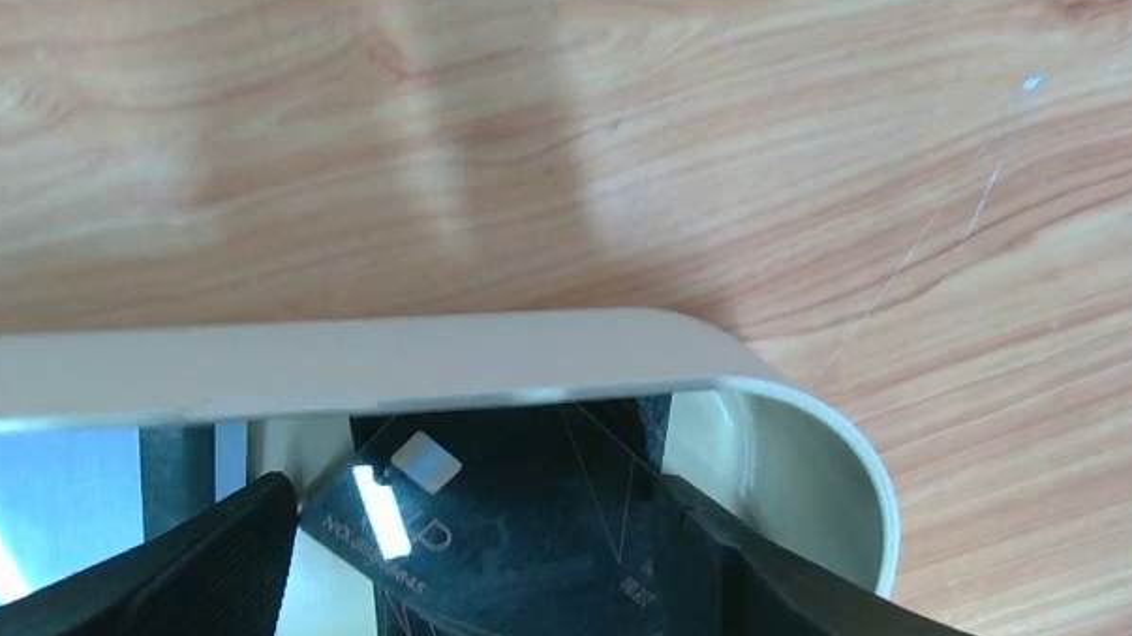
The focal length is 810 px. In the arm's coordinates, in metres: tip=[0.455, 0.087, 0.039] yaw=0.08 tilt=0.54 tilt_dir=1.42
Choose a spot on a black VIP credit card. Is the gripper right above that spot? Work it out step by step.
Black VIP credit card: at (481, 509)
Going straight down, the gripper lands at: (468, 476)
Offset right in the image ≈ 0.003 m
Offset up in the image ≈ -0.007 m
Image right, in the arm's axes = (cos(yaw), sin(yaw)) = (cos(0.08), sin(0.08)) = (0.997, 0.080)
Image up, in the arm's axes = (-sin(yaw), cos(yaw)) = (-0.080, 0.997)
Move = offset right × image right + offset up × image up = 0.003 × (0.997, 0.080) + (-0.007) × (-0.080, 0.997) = (0.004, -0.007) m
Goal = tip + move = (0.455, 0.087) + (0.004, -0.007) = (0.459, 0.080) m
Distance to move = √(0.004² + (-0.007)²) = 0.008 m
Lined up (within 0.02 m)? 0.008 < 0.02, so yes
